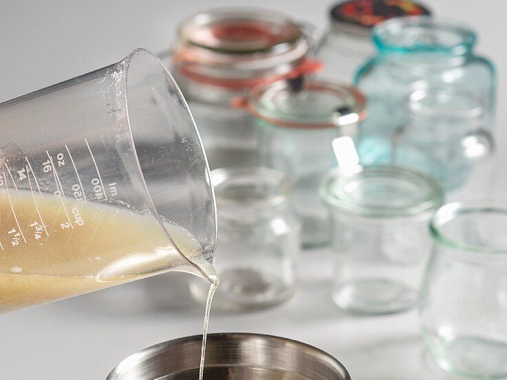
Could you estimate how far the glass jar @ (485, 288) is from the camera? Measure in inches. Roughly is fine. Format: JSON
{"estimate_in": 40}
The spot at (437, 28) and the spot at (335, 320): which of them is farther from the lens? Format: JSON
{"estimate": "spot at (437, 28)"}
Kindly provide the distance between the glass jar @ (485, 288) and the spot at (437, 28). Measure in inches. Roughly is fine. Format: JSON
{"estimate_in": 13}
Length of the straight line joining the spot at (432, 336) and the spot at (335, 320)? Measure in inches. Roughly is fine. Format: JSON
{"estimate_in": 3}
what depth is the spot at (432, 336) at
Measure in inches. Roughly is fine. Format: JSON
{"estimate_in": 40}
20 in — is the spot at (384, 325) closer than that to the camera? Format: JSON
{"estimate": false}
